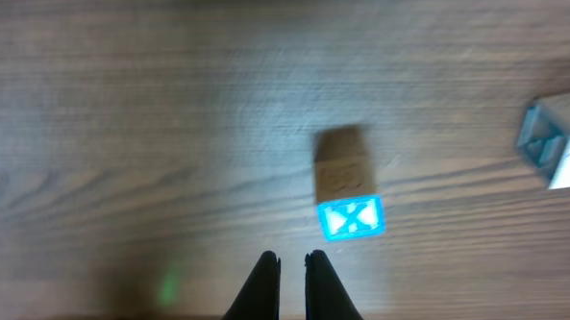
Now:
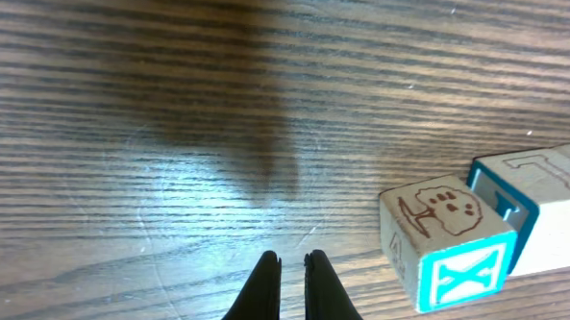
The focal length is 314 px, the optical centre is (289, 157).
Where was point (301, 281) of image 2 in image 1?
[385, 195]
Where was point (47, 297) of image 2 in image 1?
[224, 200]
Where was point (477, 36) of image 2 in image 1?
[528, 5]
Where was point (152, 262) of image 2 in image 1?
[285, 180]
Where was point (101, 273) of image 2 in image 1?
[254, 186]
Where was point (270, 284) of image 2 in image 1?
on the gripper
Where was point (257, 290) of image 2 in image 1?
on the gripper
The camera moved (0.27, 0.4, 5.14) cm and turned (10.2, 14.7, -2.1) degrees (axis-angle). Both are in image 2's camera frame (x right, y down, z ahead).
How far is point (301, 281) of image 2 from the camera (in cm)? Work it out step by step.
In image 1: (385, 195)
Lens distortion: small
Corrected for the turn = (385, 195) rotated by (-10.2, -14.7, 2.1) degrees = (301, 253)
Disparity in y = 253 - 281 = -28 px
Pixels from centre = 253 - 157 = 96 px
Depth = (focal length * move down - pixels from centre * move ahead) / disparity = (314 * 0.4 - 96 * 5.14) / (-28) = (125.6 - 493.44) / (-28) = -367.84 / (-28) = 13.1 cm
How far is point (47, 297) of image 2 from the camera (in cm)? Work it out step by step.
In image 1: (224, 200)
Lens distortion: small
Corrected for the turn = (224, 200) rotated by (-10.2, -14.7, 2.1) degrees = (125, 262)
Disparity in x = 125 - 47 = 78 px
Pixels from centre = 125 - 289 = -164 px
Depth = (focal length * move right - pixels from centre * move ahead) / disparity = (314 * 0.27 - (-164) * 5.14) / 78 = (84.78 - (-842.96)) / 78 = 927.74 / 78 = 11.9 cm
